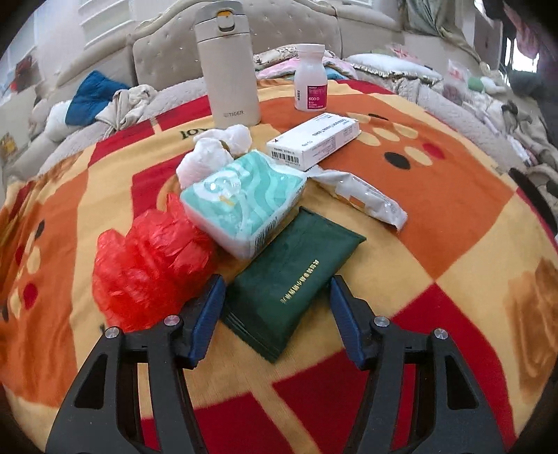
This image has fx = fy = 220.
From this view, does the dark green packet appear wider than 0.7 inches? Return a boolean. true
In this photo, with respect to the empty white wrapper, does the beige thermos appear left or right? left
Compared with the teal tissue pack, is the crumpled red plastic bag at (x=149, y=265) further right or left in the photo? left
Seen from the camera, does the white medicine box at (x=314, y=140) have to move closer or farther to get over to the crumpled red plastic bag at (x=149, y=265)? closer
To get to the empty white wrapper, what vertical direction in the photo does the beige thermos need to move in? down
